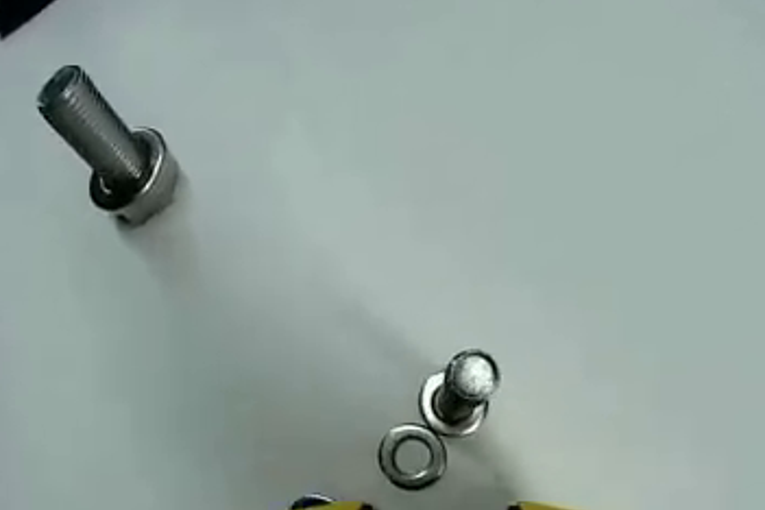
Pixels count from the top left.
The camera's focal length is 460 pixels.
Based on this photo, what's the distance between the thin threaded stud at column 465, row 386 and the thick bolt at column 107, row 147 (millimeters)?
About 140 millimeters, straight-line.
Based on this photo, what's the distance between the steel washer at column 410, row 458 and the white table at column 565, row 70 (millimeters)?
About 166 millimeters, straight-line.
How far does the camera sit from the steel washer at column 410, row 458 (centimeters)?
I'd say 13.0 centimeters.
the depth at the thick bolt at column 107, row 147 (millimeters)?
Around 124 millimeters.
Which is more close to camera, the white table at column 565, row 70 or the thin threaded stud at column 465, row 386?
The thin threaded stud is the nearer one.
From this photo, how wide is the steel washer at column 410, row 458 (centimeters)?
About 2.0 centimeters across.
